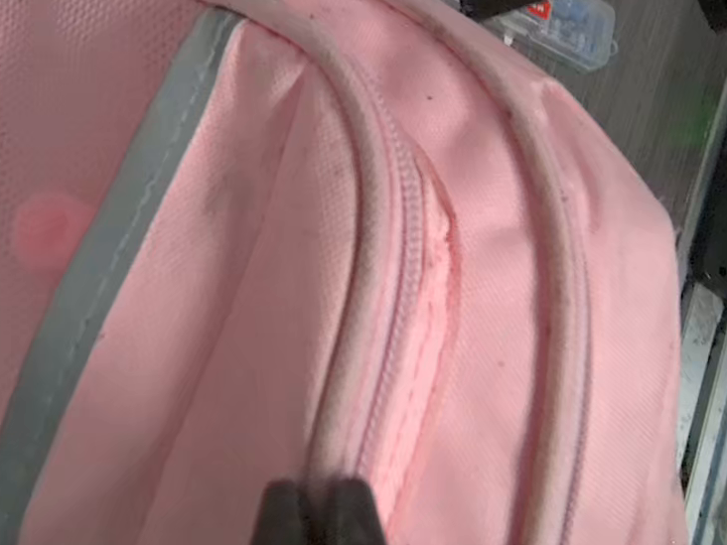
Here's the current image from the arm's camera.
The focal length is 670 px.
What's the range from the camera to the surface at [322, 185] in mm? Format: JSON
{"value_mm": 105}
What's the straight distance from the surface at [357, 516] over to the surface at [215, 183] in mm? Format: JSON
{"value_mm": 56}
Estimate the real-world distance between the surface at [148, 188] and the surface at [322, 185]. Give it in mm. Format: JSON
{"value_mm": 32}
